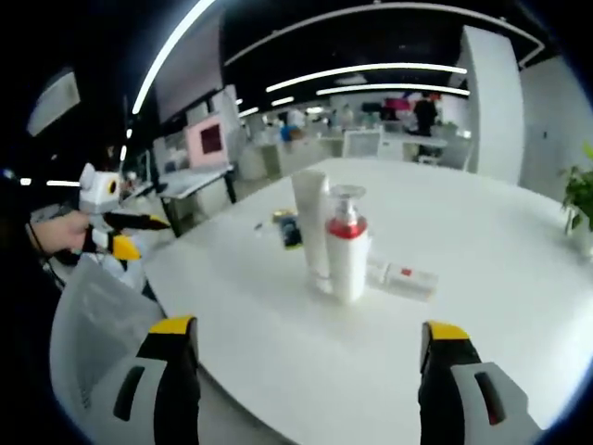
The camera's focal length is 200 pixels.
Seen from the camera, point 334,71 lies at a depth of 349.4 cm.
The distance between the lens and point 459,239 is 34.4 cm.
Between point 447,275 and point 382,354, the lens is nearest to point 382,354.
